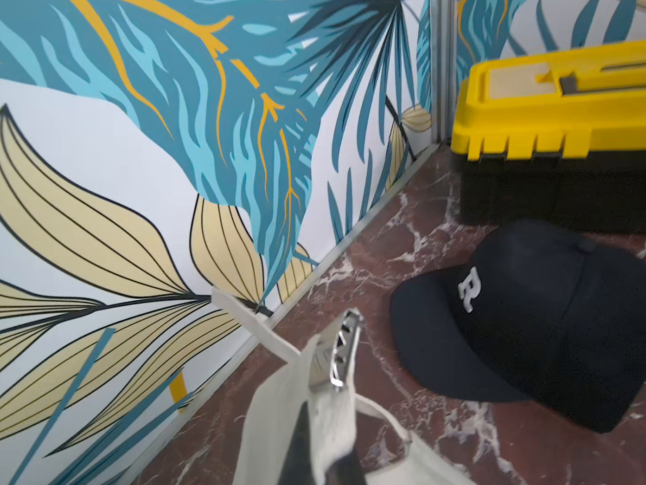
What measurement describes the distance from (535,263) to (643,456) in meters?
0.17

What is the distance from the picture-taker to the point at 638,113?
319 millimetres

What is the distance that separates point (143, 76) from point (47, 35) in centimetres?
6.7

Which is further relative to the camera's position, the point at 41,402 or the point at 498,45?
the point at 498,45

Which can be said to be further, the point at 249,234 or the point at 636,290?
the point at 249,234

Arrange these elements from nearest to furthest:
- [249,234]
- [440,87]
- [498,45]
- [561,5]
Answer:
[249,234], [561,5], [498,45], [440,87]

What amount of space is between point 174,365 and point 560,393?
0.42 m

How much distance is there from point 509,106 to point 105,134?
42.4 cm

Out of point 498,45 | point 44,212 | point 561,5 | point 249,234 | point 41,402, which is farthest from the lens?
point 498,45

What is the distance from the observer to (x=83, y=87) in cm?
25.4

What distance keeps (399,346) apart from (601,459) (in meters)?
0.19

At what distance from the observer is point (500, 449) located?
0.30m

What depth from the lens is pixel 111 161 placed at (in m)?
0.28

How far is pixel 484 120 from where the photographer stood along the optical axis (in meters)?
0.38

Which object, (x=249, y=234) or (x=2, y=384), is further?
(x=249, y=234)

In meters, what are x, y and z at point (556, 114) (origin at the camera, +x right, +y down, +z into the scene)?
(0.260, -0.133, 0.347)

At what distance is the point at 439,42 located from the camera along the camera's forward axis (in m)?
0.59

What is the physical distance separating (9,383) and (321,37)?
48.4 cm

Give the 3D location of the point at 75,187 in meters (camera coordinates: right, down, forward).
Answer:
(-0.216, -0.045, 0.269)

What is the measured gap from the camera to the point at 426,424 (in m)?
0.32

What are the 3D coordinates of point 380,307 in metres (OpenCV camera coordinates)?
(0.079, 0.083, 0.432)

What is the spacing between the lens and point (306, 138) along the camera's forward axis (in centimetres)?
44.6

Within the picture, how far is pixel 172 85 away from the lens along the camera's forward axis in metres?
0.30
